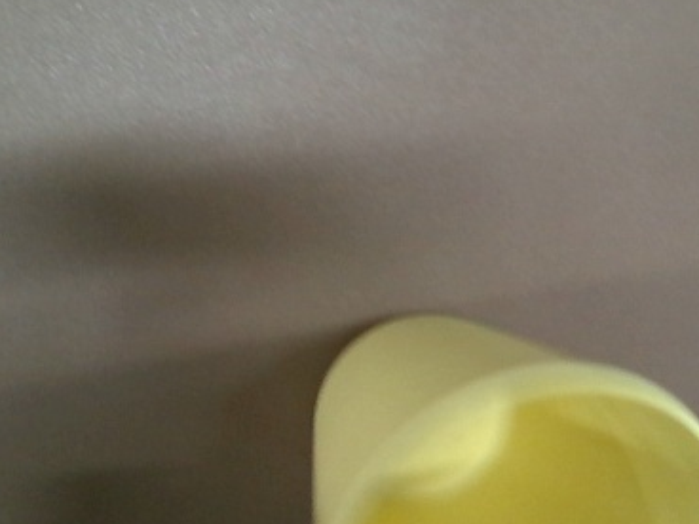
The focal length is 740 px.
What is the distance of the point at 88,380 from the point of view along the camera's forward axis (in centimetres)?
17.7

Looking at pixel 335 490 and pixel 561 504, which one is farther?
pixel 561 504

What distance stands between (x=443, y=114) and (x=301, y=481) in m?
0.102

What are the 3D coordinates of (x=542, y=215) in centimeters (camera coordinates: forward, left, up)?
(19.0, -5.0, 1.2)

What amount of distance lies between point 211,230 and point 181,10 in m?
0.049

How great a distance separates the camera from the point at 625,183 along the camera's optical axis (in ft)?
0.632

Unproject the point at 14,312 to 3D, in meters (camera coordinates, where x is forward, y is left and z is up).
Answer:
(0.170, 0.076, -0.012)

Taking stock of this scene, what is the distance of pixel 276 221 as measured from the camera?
17.9 centimetres

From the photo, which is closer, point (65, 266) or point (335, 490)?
point (335, 490)

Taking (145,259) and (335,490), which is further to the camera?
(145,259)

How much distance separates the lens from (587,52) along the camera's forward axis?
186mm

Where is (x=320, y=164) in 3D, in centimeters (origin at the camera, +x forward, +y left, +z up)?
(17.8, 0.7, 2.3)

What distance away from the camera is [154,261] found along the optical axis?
0.175 metres

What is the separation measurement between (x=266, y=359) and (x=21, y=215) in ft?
0.214

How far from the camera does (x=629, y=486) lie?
16.2 cm

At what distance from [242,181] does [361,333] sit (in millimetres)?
49

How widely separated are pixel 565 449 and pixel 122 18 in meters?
0.143

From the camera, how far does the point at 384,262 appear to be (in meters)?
0.186

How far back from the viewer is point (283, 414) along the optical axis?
0.190m

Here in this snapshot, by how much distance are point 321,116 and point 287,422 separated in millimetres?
78

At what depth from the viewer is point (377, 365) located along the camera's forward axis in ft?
0.553
